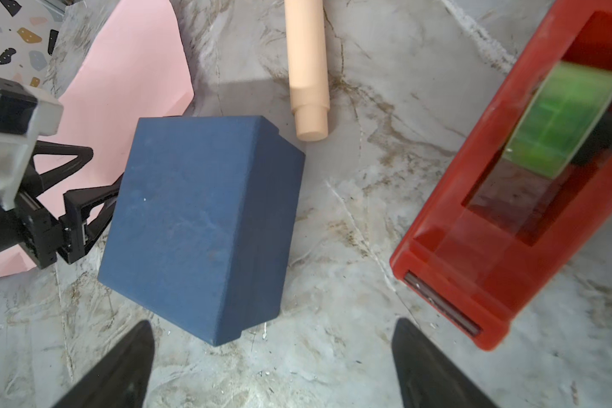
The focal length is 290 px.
- Self-check: in my camera frame, up or down to aim at the beige toy microphone?
- up
- Please state the horizontal and vertical adjustment that aligns the gripper's axis with the paper seen at 133,81.
- left by 19.6cm, up by 0.9cm
- How big is the sideways gap from the hand to the beige toy microphone, and which way?
- right by 2.9cm
- Give me the depth of the paper seen at 133,81.
- 41.0cm
- How far does the beige toy microphone lie from the point of view of this shot?
- 22.3cm
